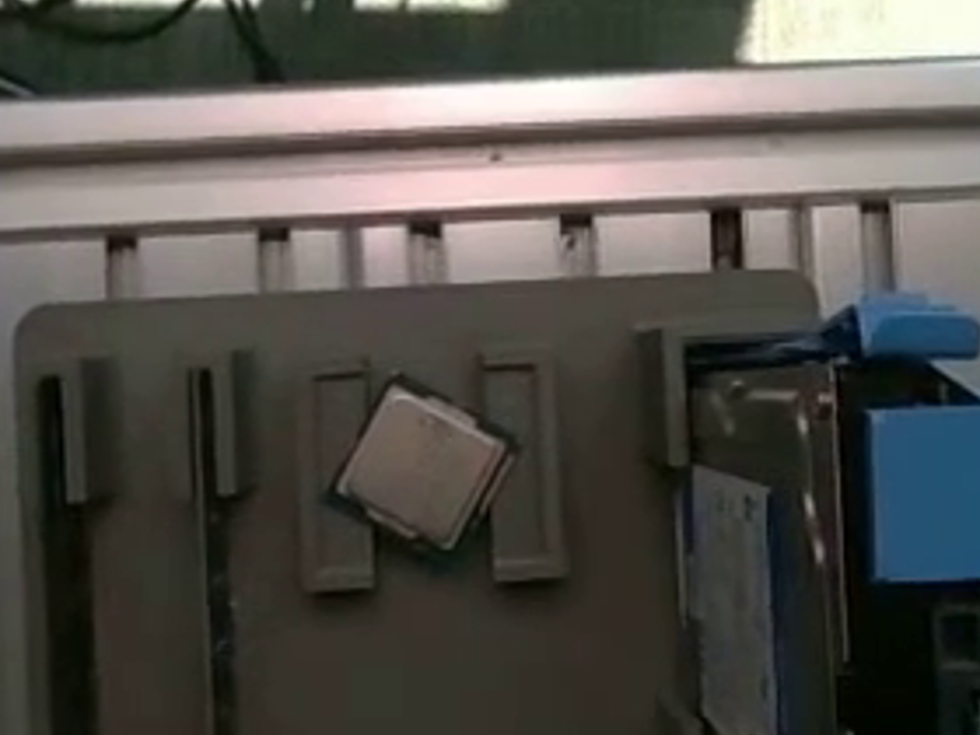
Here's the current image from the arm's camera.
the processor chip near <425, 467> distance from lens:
34 cm.
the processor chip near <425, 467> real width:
3 cm.
